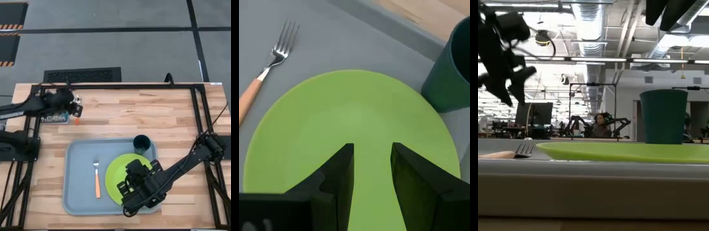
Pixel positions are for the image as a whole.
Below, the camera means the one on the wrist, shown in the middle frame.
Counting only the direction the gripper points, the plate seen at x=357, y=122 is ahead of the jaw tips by 14.8 cm.
